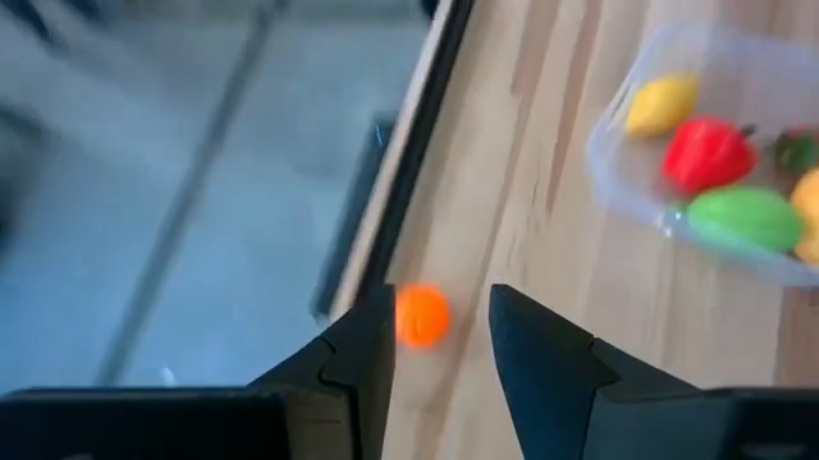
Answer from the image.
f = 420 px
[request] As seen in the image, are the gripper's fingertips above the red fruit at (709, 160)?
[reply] no
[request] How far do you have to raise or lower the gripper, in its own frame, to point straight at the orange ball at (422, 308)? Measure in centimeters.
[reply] 14 cm down
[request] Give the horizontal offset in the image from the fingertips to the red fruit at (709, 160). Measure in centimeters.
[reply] 22 cm to the right
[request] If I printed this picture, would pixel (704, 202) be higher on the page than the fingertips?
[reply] yes
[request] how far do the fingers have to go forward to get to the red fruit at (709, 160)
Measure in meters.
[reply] around 0.22 m
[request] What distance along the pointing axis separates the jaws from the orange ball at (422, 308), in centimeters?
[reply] around 24 cm
